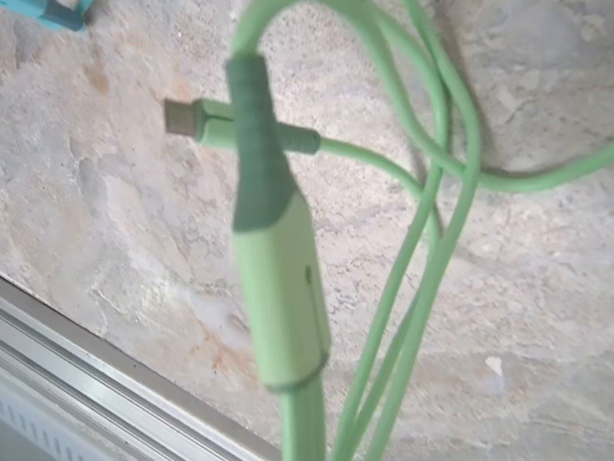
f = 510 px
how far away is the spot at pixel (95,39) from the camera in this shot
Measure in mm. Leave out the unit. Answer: 185
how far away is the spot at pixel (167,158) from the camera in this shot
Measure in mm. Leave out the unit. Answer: 195
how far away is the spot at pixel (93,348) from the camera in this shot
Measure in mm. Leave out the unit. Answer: 279
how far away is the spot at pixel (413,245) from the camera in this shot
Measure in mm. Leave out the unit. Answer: 157
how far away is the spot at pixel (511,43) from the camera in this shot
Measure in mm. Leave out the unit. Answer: 128
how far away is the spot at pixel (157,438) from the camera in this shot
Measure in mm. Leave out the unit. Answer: 284
